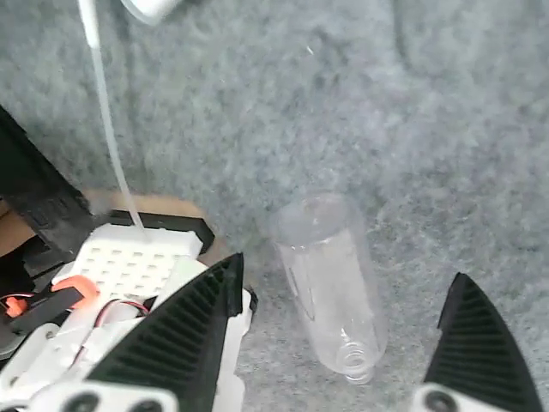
How far is the bare bottle at (330,284) from me, looking through this camera in cm? Answer: Somewhere near 19.4 centimetres.
Could you estimate how far the spot at (261,105) is from the camera in cm? Answer: I'd estimate 17.0 centimetres.
What is the direct line distance between the bare bottle at (330,284) and the spot at (326,287) in cm? Answer: The distance is about 0.3 centimetres.
Is the spot at (186,168) more in the foreground than the spot at (277,54)? Answer: Nope
How far does the spot at (326,287) lie from the point of view of this shot in cm? Answer: The spot at (326,287) sits about 19.4 centimetres away.
Say whether the spot at (205,157) is located less than 30 centimetres from the camera that shot this. Answer: Yep
what is distance of the spot at (292,223) to the camera
I need it in cm. Answer: Estimated at 19.8 centimetres.
is the spot at (21,210) closer than 9 centimetres to the camera Answer: Nope
